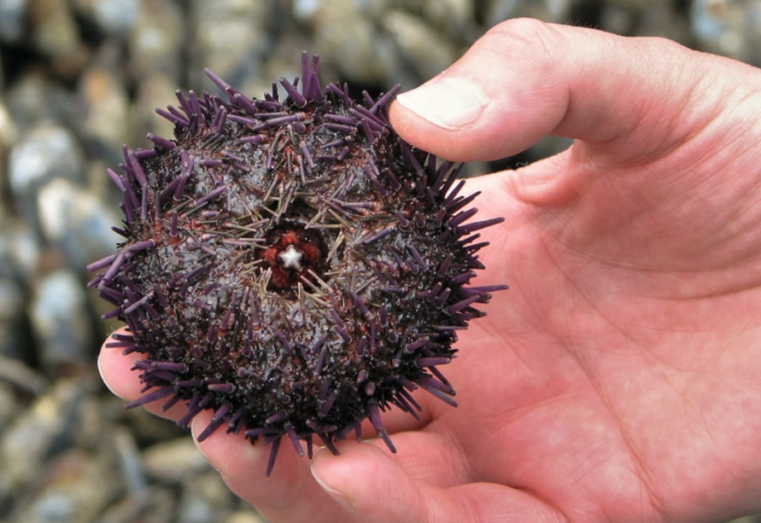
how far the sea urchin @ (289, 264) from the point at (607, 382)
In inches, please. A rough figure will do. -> 3
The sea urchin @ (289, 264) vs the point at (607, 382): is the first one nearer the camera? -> yes
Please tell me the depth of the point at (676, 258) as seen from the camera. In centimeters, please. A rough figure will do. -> 25
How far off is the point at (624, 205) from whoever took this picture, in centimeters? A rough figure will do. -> 25
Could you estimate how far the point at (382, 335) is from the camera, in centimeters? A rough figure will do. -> 21
